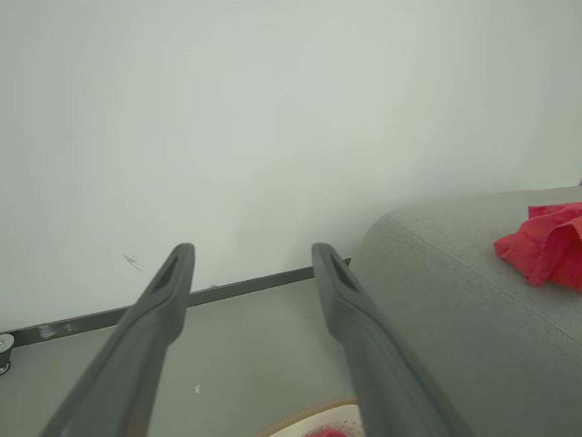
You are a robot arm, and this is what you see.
What's farther from the viewpoint: the spot at pixel [487, 201] or the spot at pixel [24, 36]?
The spot at pixel [487, 201].

I'd like the distance from the camera to the spot at pixel [42, 40]. In inches, please.
About 14.9 inches.

In this picture, how far from the camera is the spot at pixel [339, 116] (inches)?
About 27.5 inches.

If I drew a straight line from the spot at pixel [487, 201] to the spot at pixel [414, 227], how long would it be (inches)?
About 8.4 inches.

Next: the spot at pixel [16, 109] or the spot at pixel [414, 227], which is closer to the camera?
The spot at pixel [16, 109].

How much distance separates the camera from the spot at pixel [177, 67] (inches)?
About 19.1 inches.

